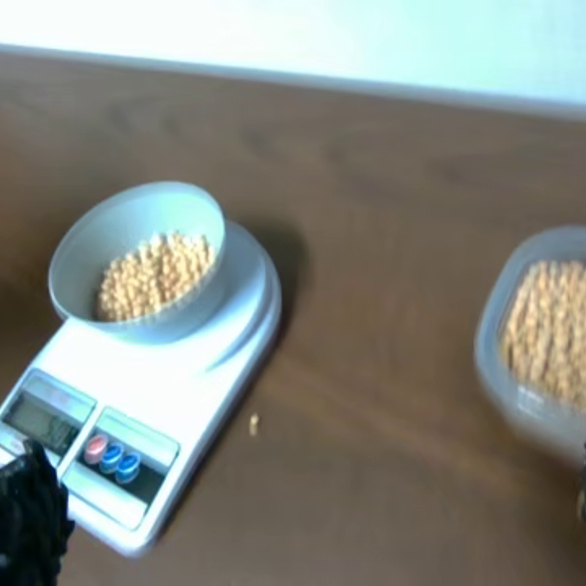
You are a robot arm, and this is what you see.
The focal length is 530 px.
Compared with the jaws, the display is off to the left.
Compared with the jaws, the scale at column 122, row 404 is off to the left.
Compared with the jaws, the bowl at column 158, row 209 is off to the left.
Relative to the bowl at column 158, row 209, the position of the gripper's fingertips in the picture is lower.
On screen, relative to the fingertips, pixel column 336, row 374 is higher.
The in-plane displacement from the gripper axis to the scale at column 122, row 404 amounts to 5 inches to the left and 5 inches down.
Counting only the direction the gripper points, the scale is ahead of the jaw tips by 8 inches.
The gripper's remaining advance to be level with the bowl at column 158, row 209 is 12 inches.
